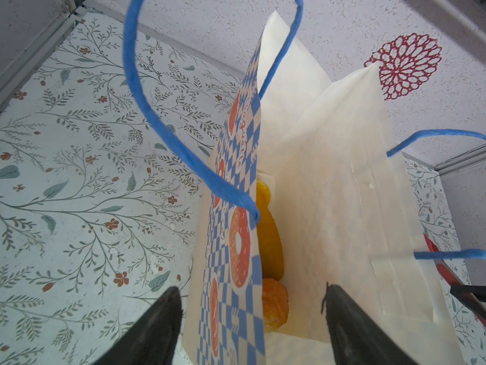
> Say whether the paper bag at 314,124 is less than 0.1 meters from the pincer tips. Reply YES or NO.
NO.
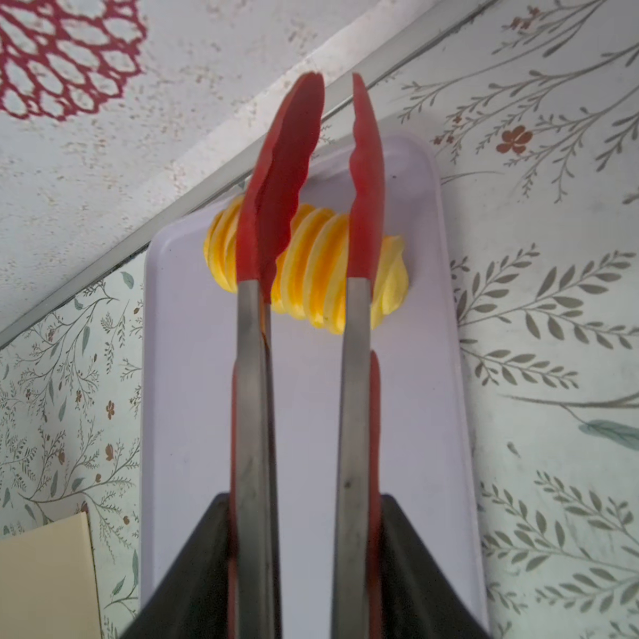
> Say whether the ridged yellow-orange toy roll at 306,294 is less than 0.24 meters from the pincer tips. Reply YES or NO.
YES.
